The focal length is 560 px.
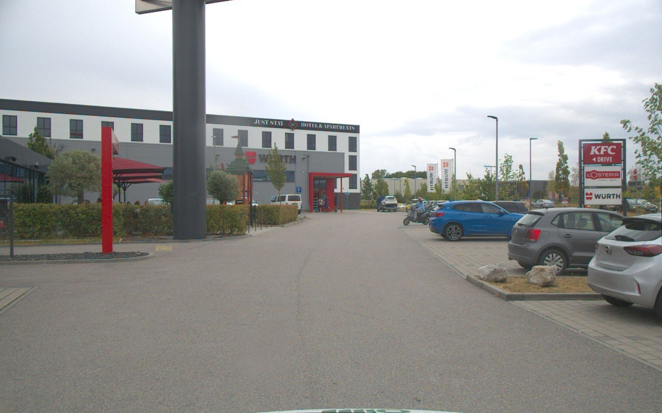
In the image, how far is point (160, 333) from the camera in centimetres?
645

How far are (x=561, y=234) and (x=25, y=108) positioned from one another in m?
81.6

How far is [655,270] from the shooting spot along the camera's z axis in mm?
7180

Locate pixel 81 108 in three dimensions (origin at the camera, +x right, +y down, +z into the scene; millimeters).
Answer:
(-36527, -12934, 79859)

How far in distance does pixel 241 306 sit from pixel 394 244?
11.9 metres

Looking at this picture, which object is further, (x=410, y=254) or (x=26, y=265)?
(x=410, y=254)

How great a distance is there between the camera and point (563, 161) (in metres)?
58.4

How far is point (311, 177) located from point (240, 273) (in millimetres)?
51412

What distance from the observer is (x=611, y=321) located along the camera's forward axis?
7.36 metres

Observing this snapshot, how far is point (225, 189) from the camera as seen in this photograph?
29.3 metres

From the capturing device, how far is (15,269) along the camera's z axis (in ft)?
40.8

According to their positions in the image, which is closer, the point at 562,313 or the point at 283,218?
the point at 562,313

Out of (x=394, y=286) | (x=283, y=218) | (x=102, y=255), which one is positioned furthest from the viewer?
(x=283, y=218)

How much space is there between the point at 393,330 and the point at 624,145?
27.8m

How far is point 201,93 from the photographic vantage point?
821 inches

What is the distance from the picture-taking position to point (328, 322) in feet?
23.7

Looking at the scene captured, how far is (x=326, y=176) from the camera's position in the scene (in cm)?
6406

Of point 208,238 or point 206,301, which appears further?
point 208,238

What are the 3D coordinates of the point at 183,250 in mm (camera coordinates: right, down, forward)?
(-4606, 1374, 16802)

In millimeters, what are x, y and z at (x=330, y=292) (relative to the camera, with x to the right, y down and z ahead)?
(-107, 1478, 9687)

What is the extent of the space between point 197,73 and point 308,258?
9273mm

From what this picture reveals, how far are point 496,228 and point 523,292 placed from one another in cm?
1297

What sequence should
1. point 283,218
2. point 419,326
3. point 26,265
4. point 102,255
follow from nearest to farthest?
point 419,326
point 26,265
point 102,255
point 283,218
